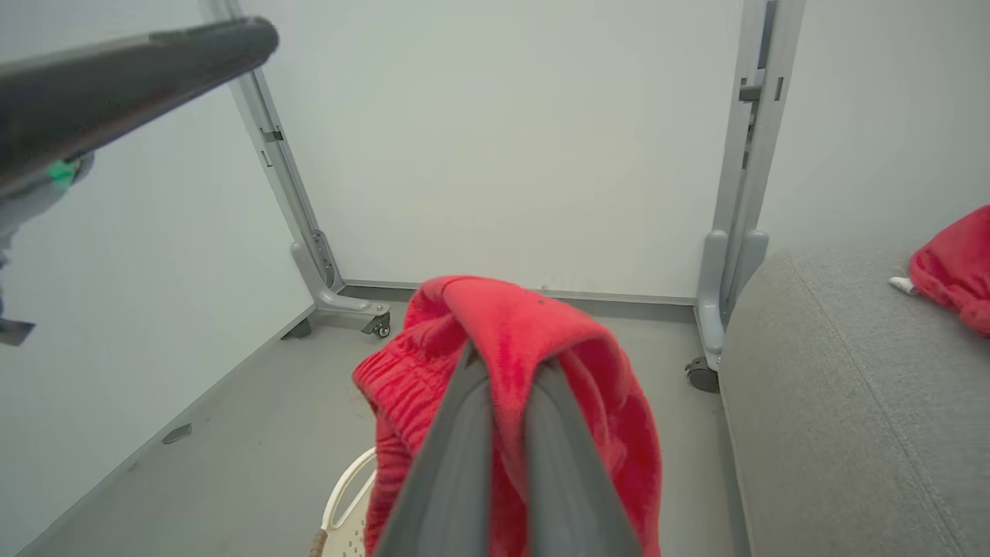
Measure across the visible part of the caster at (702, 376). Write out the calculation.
Physical size: about 6.6 cm
Opposite edges: (691, 362), (715, 392)
Size in pixels = sqrt((715 - 691)^2 + (392 - 362)^2) = 38 px
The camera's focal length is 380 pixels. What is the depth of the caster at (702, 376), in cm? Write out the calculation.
Distance = focal length * physical size / size in pixels = 380 * 6.6 / 38 = 66.0 cm
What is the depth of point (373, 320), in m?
0.945
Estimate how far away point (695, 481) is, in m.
0.546
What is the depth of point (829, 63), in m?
0.549
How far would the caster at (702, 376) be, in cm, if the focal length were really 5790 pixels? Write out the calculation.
Distance = focal length * physical size / size in pixels = 5790 * 6.6 / 38 = 1005.6 cm
